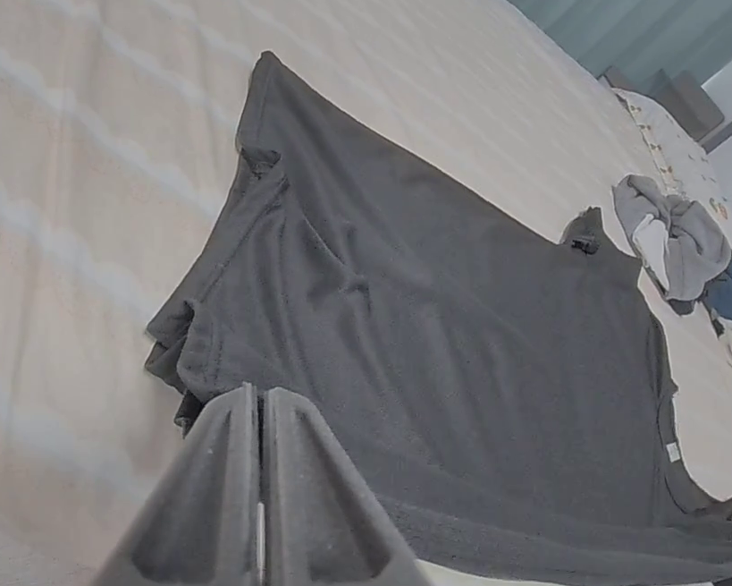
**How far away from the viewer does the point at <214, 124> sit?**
Its depth is about 28.5 cm.

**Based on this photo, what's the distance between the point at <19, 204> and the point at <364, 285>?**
20.4 cm

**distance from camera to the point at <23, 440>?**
Close to 16.0 cm.

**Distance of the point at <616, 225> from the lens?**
It's roughly 72.6 cm from the lens.

